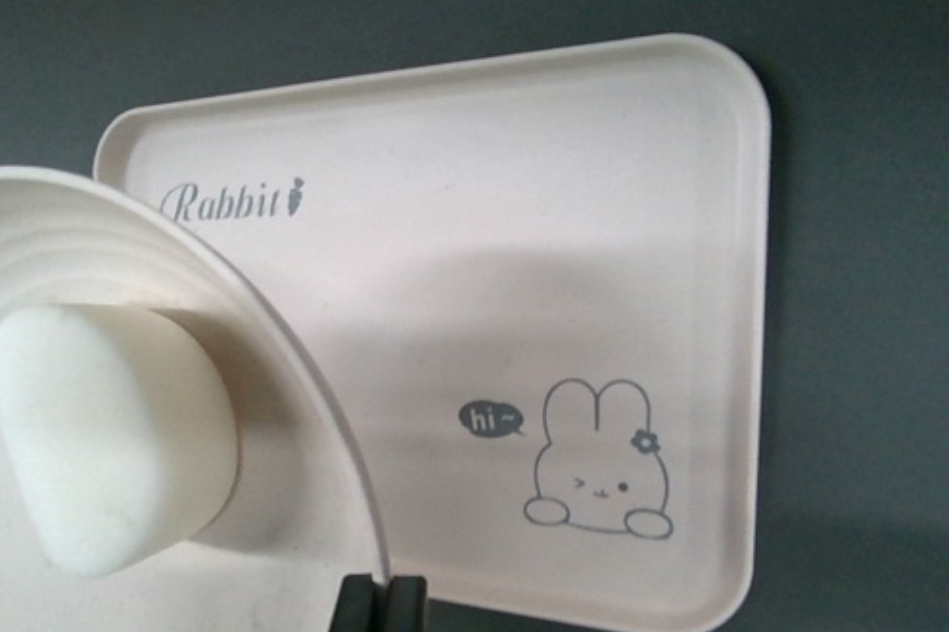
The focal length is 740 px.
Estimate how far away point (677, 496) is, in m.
0.28
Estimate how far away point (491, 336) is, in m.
0.30
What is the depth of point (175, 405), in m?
0.16
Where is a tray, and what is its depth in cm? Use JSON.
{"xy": [509, 249], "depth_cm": 28.7}
